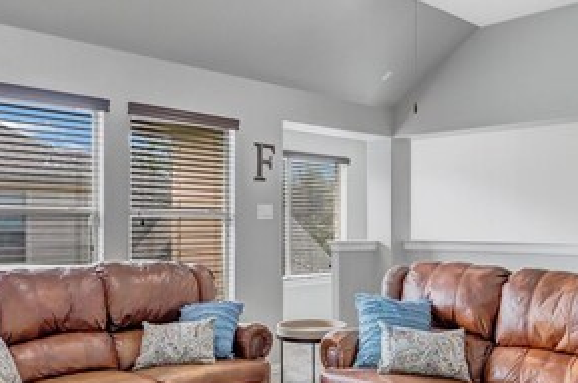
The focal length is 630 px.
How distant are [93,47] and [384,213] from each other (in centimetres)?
362

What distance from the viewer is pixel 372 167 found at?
705 cm

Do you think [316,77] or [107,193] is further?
[316,77]

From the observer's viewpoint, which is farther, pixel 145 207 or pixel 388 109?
pixel 388 109

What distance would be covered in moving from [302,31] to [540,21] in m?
2.22

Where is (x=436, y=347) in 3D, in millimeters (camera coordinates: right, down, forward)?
(805, 852, 3406)

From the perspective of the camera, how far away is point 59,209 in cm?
432

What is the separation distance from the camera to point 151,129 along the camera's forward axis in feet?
15.8

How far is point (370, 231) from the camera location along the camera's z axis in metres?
7.06

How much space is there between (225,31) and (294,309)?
3657 mm

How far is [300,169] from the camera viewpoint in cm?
758

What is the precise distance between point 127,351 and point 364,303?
145cm

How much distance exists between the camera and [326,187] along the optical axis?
786cm

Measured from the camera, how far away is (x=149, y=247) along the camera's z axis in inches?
190

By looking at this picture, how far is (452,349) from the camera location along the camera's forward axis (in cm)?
341

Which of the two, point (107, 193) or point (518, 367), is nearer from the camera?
point (518, 367)

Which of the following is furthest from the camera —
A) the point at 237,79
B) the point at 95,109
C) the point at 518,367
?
the point at 237,79

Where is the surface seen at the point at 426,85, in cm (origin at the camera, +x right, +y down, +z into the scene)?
(143, -110, 653)

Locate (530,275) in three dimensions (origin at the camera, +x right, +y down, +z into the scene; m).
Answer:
(1.38, 0.48, 3.56)

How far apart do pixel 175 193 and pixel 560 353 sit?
300 centimetres

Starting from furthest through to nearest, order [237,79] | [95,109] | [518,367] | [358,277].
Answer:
[358,277], [237,79], [95,109], [518,367]

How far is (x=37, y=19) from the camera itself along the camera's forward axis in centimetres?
405

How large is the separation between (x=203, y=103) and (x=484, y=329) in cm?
278
